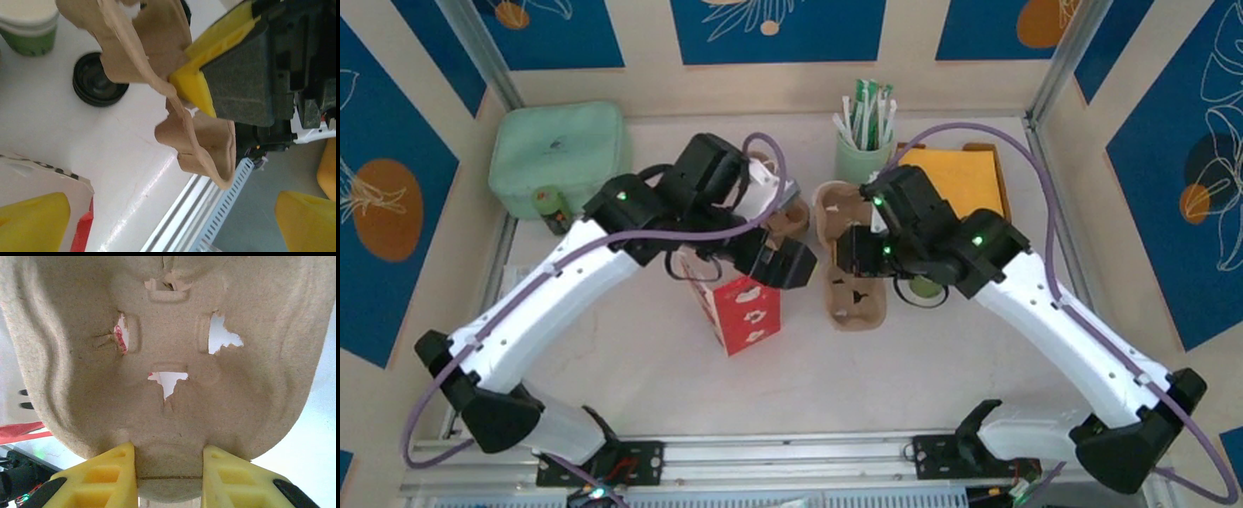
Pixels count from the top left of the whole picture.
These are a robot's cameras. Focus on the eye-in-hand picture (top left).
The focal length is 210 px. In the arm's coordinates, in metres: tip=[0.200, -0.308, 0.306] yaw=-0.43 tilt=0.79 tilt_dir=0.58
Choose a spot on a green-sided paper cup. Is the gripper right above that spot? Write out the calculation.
Green-sided paper cup: pixel (26, 28)
Where the gripper would land: (91, 178)
Offset right in the picture ≈ -0.096 m
Offset up in the picture ≈ 0.178 m
Picture right, in the arm's axes = (cos(yaw), sin(yaw)) = (cos(-0.43), sin(-0.43)) = (0.909, -0.417)
Picture up, in the arm's axes = (-sin(yaw), cos(yaw)) = (0.417, 0.909)
Move = offset right × picture right + offset up × picture up = -0.096 × (0.909, -0.417) + 0.178 × (0.417, 0.909) = (-0.013, 0.202) m
New position = tip + move = (0.200, -0.308) + (-0.013, 0.202) = (0.187, -0.106) m
Length of the move = √((-0.013)² + 0.202²) = 0.202 m
Lined up (within 0.02 m)? 0.202 ≥ 0.02, so no
